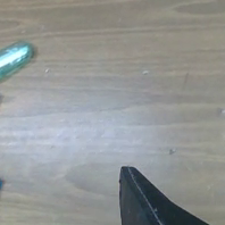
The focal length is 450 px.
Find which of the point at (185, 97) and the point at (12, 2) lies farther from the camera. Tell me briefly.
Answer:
The point at (12, 2) is more distant.
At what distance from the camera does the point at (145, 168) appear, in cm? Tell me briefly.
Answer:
Roughly 36.0 centimetres from the viewpoint.
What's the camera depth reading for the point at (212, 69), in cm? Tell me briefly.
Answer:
It's 35.6 centimetres away.
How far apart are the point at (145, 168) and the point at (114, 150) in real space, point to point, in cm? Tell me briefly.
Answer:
It comes to 3.0 centimetres.
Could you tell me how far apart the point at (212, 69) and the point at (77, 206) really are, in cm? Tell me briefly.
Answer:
Around 15.5 centimetres.
